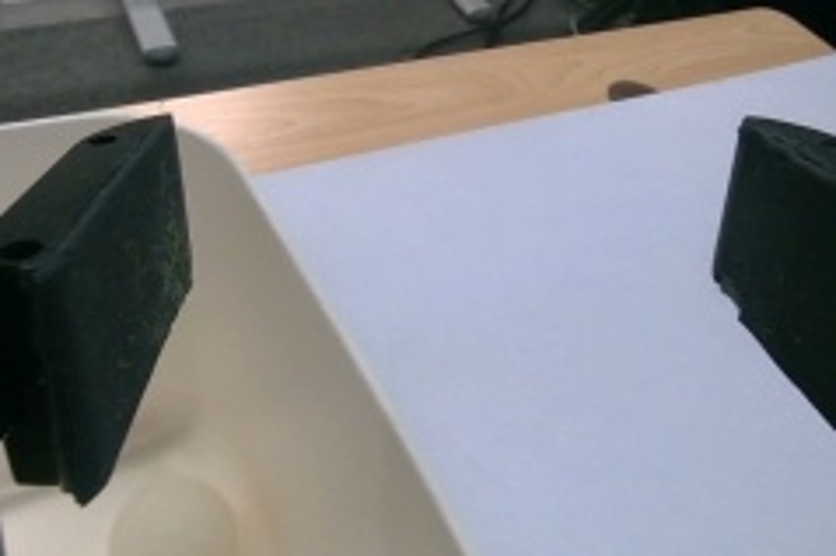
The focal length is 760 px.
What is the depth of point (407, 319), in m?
0.359
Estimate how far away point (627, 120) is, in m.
0.510
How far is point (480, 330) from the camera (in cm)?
36.2
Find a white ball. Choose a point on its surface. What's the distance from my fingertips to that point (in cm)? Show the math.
Where the fingertips would meet: at (438, 197), depth ≈ 10.8 cm
White ball: at (173, 547), depth ≈ 25.9 cm
Ahead = object depth - fingertip depth = 25.9 - 10.8 = 15.1 cm
Right of the fingertips ≈ -8.4 cm
Down from the fingertips ≈ 11.3 cm
Distance = √(ahead² + right² + down²) = √(15.1² + (-8.4)² + 11.3²) = 20.6 cm
